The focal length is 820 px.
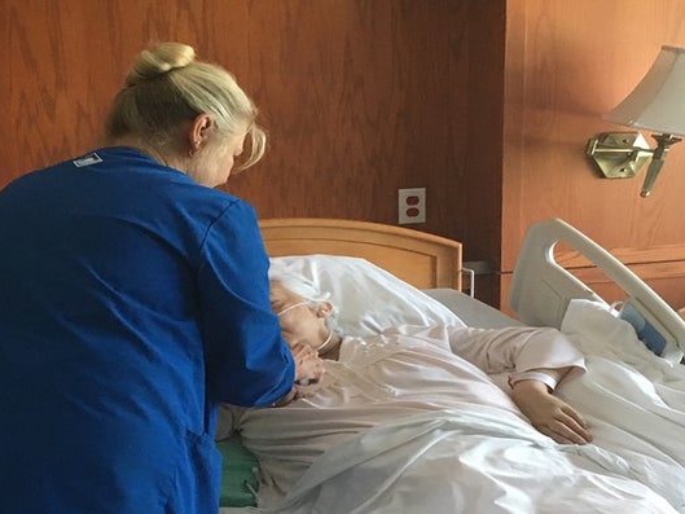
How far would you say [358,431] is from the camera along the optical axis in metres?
1.38

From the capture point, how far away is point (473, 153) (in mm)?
2494

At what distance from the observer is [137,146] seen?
1186 mm

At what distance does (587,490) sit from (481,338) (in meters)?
0.59

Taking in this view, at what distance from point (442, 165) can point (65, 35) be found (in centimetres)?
114

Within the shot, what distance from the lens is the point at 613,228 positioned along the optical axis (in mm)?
2464

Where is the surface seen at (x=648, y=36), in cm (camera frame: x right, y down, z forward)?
(87, -63, 237)

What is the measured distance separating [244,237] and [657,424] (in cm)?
78

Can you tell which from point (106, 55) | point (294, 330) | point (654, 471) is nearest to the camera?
point (654, 471)

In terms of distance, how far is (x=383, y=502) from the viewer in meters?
1.20

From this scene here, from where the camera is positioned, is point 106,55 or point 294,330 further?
point 106,55

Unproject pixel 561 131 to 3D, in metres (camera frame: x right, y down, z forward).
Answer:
(0.63, -0.36, 2.36)

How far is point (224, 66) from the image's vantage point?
2.28 metres

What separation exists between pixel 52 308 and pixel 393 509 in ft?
1.79

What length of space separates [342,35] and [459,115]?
44cm

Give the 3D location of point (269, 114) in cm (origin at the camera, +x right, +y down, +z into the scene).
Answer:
(-21, -41, 234)

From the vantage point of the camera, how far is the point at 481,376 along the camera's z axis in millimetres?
1549

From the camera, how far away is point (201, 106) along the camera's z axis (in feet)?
3.85

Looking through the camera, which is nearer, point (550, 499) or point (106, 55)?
point (550, 499)

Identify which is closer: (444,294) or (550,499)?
(550,499)

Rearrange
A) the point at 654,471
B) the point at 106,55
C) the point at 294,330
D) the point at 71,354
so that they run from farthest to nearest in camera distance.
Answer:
the point at 106,55 → the point at 294,330 → the point at 654,471 → the point at 71,354

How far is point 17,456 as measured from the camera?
0.97 meters

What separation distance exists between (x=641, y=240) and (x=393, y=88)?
0.87m
